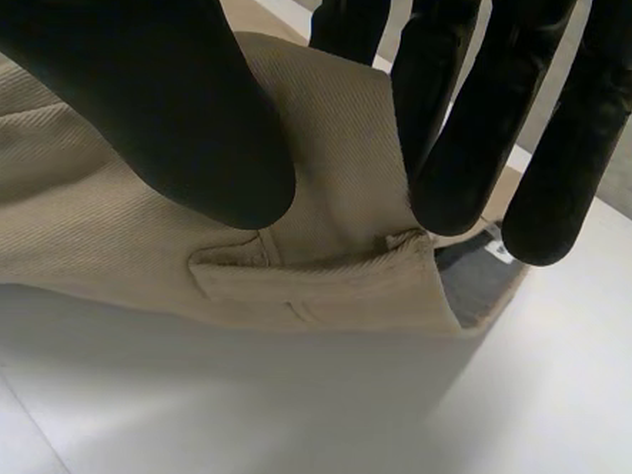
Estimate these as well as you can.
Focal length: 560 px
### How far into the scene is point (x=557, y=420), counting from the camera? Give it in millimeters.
roughly 229 millimeters

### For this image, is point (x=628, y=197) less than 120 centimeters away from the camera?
yep

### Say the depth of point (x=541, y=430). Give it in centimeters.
roughly 22.0 centimeters

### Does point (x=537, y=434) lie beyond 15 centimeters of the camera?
yep

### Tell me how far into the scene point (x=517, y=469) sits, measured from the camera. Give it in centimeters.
roughly 19.9 centimeters

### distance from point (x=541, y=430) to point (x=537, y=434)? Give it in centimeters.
roughly 0.4 centimeters

